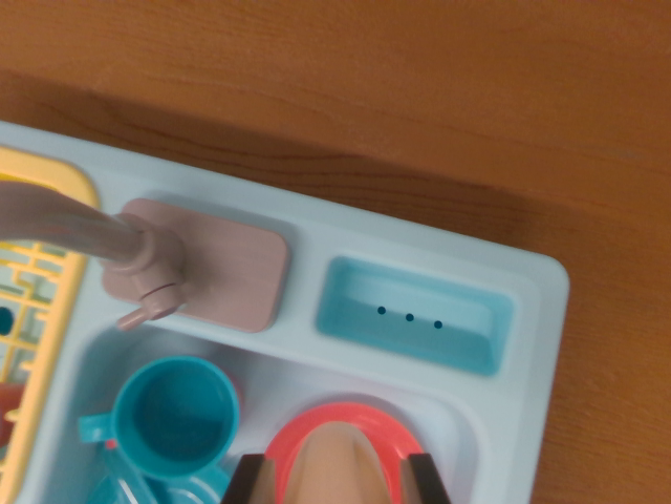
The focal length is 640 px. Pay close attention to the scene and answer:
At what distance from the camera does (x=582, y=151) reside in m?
0.420

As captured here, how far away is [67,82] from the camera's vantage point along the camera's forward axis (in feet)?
1.446

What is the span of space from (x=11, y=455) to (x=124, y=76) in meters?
0.254

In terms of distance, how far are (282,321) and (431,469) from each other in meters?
0.187

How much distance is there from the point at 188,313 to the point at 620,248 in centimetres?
27.5

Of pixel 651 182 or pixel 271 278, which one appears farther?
pixel 651 182

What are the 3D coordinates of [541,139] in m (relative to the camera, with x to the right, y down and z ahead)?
(0.132, -0.078, 0.422)

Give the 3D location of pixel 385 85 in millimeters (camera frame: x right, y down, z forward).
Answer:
(30, -116, 431)

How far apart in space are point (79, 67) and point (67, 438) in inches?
9.96

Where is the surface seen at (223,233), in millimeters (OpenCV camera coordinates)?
(-55, -12, 306)

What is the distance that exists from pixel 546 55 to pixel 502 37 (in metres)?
0.031

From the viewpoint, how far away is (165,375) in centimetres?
34.4

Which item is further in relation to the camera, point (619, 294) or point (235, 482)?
point (619, 294)

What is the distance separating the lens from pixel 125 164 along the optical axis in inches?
12.88

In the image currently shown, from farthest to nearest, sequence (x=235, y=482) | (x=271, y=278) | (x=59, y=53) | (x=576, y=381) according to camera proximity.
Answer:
(x=59, y=53) > (x=576, y=381) > (x=271, y=278) > (x=235, y=482)

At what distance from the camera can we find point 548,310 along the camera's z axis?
0.311 meters

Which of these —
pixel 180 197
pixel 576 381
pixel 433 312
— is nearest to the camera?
pixel 180 197

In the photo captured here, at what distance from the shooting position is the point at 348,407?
0.361 metres

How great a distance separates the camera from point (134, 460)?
30.5 cm

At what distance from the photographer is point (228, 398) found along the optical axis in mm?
332

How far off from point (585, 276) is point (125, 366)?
28.6 centimetres

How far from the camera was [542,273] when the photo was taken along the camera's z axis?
313 millimetres

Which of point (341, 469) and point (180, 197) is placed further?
point (180, 197)
